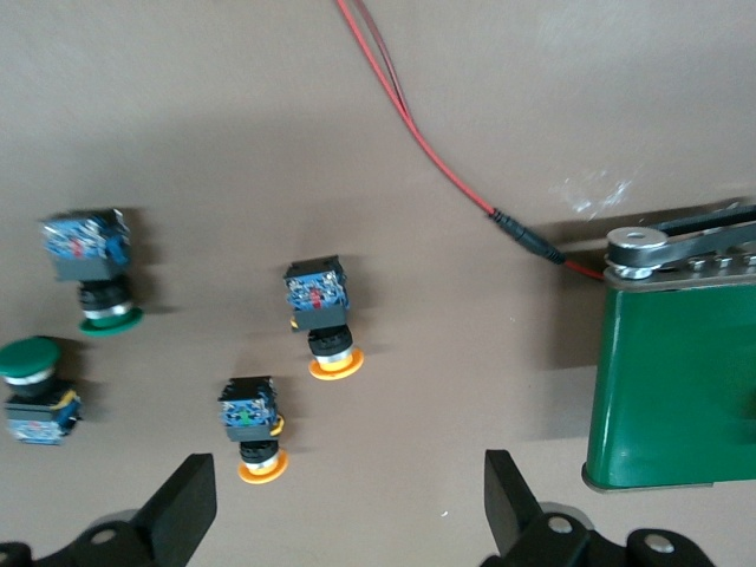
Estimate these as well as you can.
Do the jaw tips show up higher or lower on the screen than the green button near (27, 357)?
lower

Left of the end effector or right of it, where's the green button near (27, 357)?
left

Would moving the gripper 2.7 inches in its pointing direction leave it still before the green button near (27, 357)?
yes

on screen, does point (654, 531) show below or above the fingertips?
below

